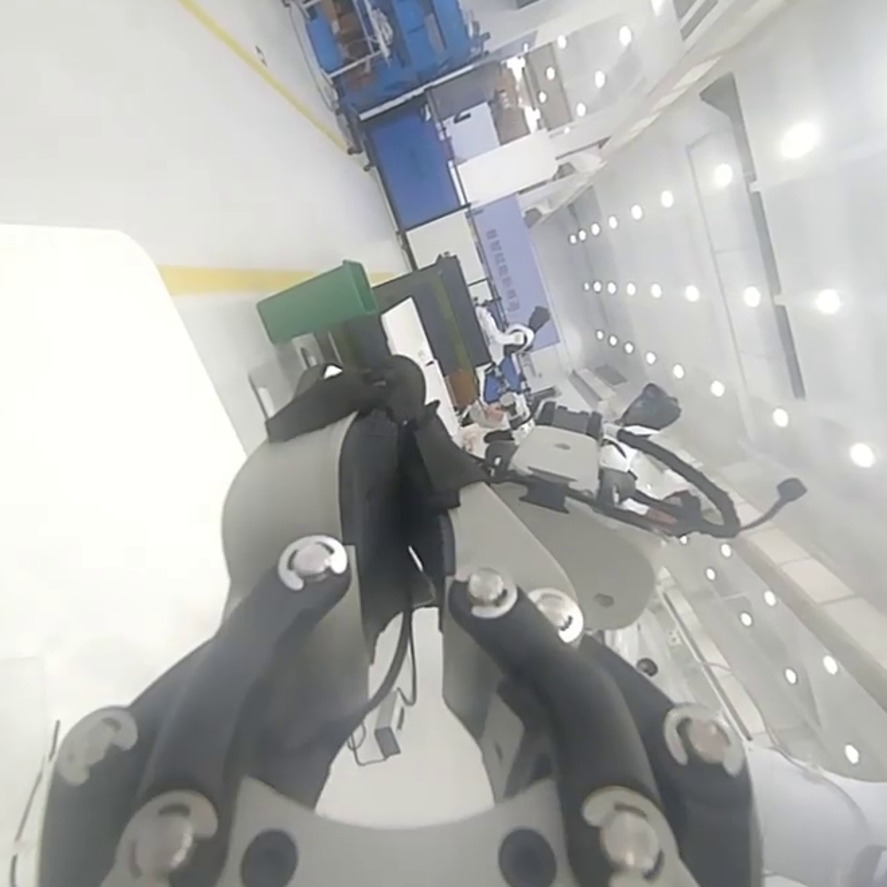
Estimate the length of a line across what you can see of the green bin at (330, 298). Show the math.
Real size ≈ 49.9 cm
Edge pixels: (262, 320), (369, 285)
Size in pixels = √((369 − 262)² + (320 − 285)²) = 113 px
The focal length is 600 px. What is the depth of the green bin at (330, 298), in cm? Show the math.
Distance from the camera = focal length × real size / size in pixels = 600 × 49.9 / 113 = 265.0 cm
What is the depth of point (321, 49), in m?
5.367
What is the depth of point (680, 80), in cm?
595.5
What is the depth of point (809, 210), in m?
5.245
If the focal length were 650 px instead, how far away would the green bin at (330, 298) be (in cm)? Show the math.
Distance from the camera = focal length × real size / size in pixels = 650 × 49.9 / 113 = 287.0 cm
